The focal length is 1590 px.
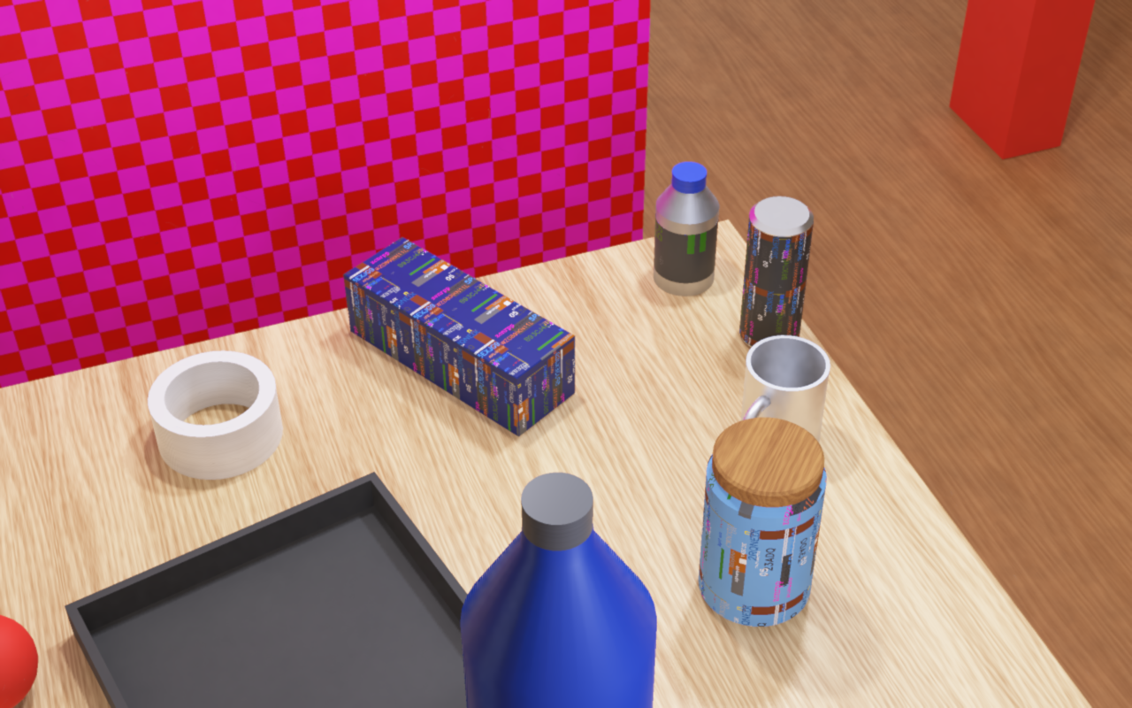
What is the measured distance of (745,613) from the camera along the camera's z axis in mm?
1143

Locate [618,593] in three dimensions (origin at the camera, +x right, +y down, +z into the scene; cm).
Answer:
(2.3, 10.3, 68.3)

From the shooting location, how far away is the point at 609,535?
1.23 m

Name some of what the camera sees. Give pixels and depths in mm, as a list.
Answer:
- tray (286, 616): 1164 mm
- can (776, 269): 1318 mm

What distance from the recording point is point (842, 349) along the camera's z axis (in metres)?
2.34

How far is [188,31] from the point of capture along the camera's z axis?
4.800 ft

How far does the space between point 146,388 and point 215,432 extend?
140 mm

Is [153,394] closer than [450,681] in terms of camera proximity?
No

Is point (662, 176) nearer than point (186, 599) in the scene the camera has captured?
No

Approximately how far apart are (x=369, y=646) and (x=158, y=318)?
63.3cm

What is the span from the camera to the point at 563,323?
141.5 cm

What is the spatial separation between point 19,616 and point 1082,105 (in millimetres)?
2209

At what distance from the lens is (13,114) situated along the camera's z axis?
145.4cm

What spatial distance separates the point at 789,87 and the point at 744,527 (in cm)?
190.7

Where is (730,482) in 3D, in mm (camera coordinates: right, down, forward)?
(111, 87, 1075)

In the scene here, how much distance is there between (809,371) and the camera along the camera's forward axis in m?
1.28

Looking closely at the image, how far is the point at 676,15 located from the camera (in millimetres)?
3070

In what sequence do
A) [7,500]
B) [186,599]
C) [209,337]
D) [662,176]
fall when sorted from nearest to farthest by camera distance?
[186,599], [7,500], [209,337], [662,176]
